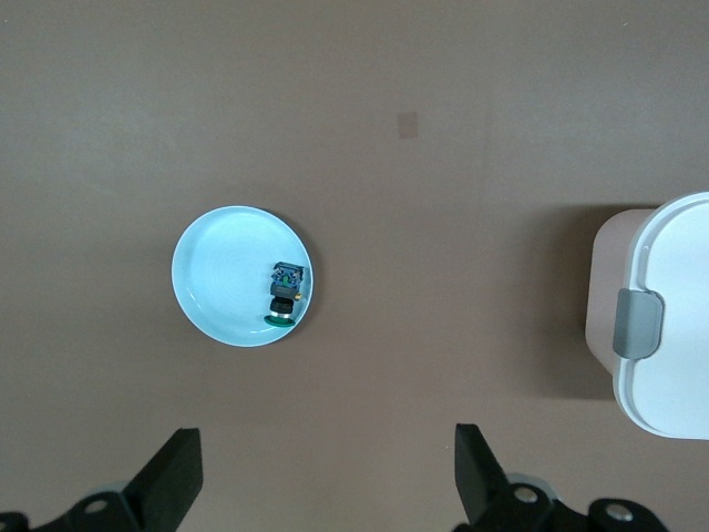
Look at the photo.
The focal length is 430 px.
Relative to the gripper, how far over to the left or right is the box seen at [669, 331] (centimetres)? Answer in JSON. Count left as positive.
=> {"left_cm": -29.3}
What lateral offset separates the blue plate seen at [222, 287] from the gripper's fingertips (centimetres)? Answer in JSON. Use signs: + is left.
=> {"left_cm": 17.0}
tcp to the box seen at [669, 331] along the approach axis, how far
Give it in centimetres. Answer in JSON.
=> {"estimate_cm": 22.2}
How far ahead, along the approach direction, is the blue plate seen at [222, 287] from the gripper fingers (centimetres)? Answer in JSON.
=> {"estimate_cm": 40.6}
